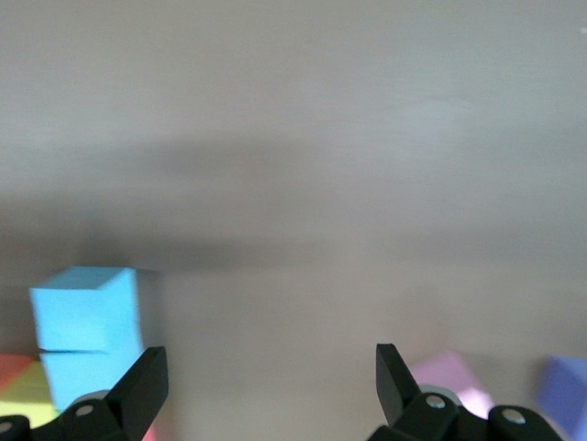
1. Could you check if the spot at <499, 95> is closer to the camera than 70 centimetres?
Yep.
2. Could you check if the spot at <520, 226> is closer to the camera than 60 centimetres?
Yep.
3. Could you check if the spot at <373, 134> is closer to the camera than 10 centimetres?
Nope.
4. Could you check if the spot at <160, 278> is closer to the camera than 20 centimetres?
Nope.
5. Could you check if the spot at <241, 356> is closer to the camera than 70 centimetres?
Yep.
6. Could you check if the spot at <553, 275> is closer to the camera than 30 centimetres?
Nope.
